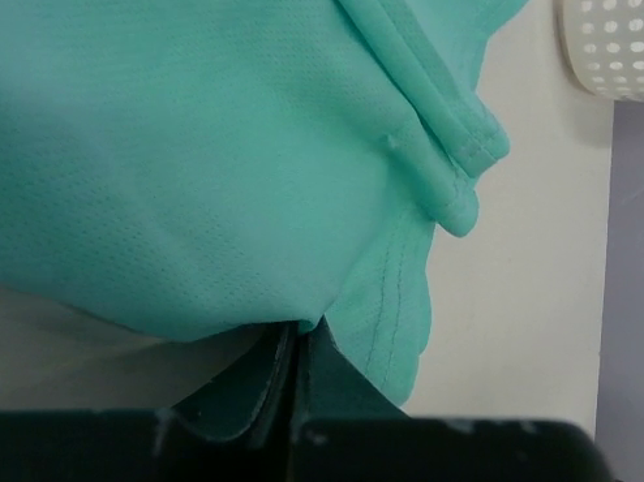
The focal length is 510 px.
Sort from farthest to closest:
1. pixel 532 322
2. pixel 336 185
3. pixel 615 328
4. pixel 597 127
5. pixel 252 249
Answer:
1. pixel 615 328
2. pixel 597 127
3. pixel 532 322
4. pixel 336 185
5. pixel 252 249

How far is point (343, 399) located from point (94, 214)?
2.23 inches

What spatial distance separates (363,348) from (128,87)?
0.103m

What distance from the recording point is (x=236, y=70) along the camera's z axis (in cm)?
12.5

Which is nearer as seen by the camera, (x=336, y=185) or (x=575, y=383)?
(x=336, y=185)

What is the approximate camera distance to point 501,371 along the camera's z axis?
10.97 inches

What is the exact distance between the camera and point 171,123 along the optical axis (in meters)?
0.112

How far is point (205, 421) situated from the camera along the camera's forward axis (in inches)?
2.73

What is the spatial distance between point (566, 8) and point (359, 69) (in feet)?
0.680

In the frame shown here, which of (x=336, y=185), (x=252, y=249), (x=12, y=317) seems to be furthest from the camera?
(x=336, y=185)

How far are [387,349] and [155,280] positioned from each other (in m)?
0.095

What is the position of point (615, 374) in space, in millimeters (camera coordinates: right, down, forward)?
(283, 128, 485)

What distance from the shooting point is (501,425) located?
3.2cm

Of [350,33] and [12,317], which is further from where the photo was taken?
[350,33]

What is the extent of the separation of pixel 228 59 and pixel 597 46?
9.91 inches

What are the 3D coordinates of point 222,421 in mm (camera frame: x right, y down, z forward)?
(-14, 25, 69)

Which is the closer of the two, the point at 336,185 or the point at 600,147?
the point at 336,185

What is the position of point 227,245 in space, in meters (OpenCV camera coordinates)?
(-0.022, 0.001, 0.118)

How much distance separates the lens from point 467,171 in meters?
0.181

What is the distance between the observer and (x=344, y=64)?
0.460 feet

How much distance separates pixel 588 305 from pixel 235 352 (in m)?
0.334

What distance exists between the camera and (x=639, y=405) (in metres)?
0.475

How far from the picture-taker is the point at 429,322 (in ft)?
0.641
